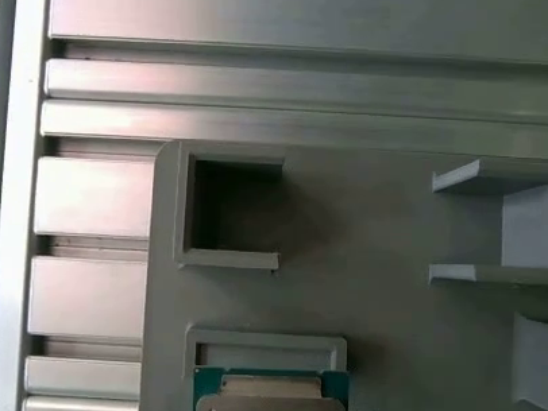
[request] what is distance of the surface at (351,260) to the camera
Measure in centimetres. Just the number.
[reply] 20.7
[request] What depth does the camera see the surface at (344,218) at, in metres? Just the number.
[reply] 0.209
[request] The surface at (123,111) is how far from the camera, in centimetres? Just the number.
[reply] 21.4
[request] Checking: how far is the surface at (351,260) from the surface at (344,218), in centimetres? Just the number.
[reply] 1.6
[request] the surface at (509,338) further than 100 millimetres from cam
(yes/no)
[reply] Yes.
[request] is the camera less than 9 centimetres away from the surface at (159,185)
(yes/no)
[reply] No.
